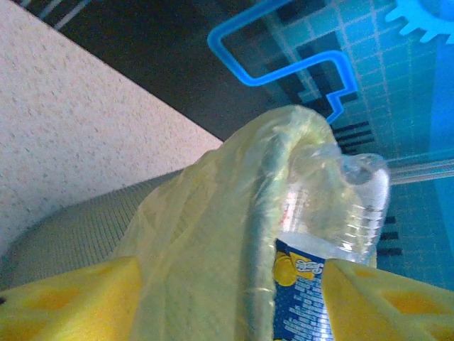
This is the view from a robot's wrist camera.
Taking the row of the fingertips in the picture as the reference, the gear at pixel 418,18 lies above it.
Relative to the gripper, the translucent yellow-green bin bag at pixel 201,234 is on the left.
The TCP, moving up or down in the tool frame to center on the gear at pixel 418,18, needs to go 8.6 cm up.
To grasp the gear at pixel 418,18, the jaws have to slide right.
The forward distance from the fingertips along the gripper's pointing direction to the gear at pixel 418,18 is 31.4 cm.
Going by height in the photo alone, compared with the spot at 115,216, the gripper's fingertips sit lower.
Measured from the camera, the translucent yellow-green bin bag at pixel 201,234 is 10.7 cm away.
